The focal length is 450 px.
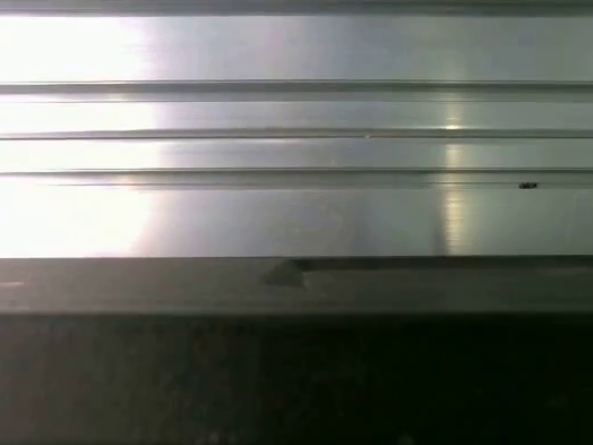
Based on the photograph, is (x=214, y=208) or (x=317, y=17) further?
(x=214, y=208)

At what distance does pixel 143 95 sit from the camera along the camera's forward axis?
20.8 centimetres

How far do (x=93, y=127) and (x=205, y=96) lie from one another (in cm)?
5.4

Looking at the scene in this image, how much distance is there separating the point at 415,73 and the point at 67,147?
16.7 cm

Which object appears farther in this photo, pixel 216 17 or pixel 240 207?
pixel 240 207

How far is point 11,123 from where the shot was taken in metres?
0.207

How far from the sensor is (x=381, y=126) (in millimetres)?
217

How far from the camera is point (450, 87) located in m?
0.212

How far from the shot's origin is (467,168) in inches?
8.84

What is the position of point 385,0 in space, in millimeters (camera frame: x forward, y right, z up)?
(206, 41, 101)

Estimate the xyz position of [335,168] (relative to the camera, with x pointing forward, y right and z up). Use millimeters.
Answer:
(219, 19, 26)

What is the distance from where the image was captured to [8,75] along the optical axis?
8.05 inches

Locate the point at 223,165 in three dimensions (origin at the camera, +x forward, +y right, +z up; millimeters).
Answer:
(218, -35, 27)

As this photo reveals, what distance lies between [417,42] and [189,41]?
0.104 metres

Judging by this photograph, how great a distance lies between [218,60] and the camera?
20.5cm

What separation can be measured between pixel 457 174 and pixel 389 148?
3.8 cm

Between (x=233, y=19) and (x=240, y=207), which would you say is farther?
(x=240, y=207)

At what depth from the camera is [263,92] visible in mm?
211

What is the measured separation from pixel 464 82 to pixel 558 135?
0.195 feet

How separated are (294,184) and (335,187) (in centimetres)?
2.0

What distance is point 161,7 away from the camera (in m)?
0.206
